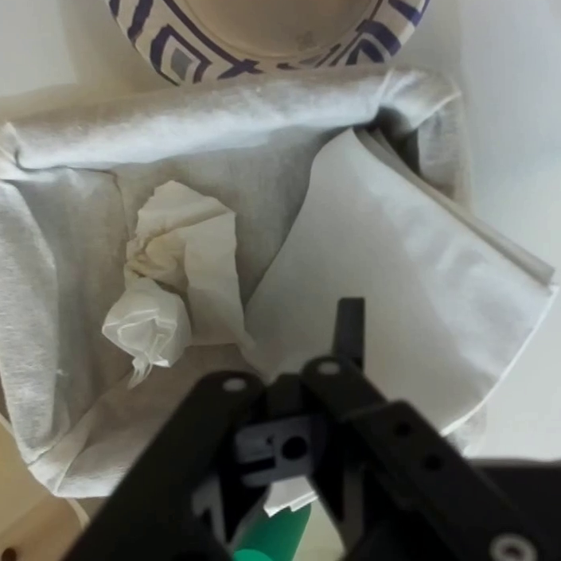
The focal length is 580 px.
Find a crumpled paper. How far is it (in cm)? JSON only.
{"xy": [153, 306], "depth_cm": 23.5}
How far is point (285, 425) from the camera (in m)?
0.114
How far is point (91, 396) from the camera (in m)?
0.247
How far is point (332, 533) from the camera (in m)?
0.335
